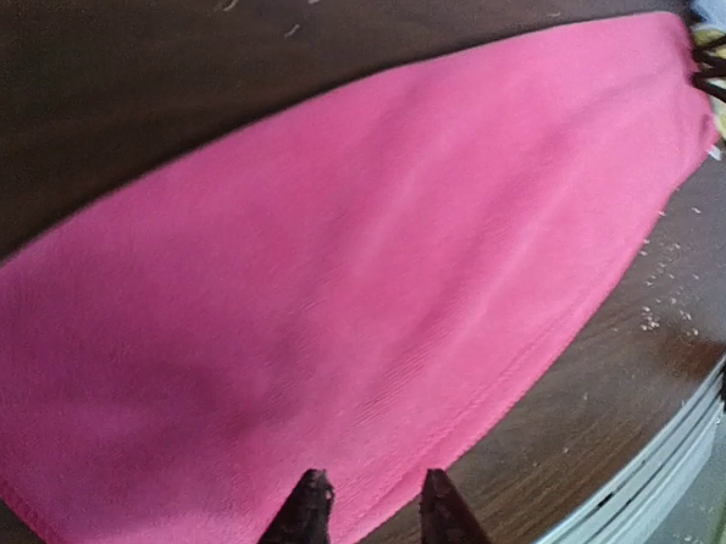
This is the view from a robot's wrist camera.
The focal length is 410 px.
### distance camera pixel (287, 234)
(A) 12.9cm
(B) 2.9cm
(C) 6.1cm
A

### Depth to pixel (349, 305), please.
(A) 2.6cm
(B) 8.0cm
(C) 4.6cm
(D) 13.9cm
D

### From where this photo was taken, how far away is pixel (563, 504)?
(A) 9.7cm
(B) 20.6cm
B

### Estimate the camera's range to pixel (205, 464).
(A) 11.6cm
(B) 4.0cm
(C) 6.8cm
A

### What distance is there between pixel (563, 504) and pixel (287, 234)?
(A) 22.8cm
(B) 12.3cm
A

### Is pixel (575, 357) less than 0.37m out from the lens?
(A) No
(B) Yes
B

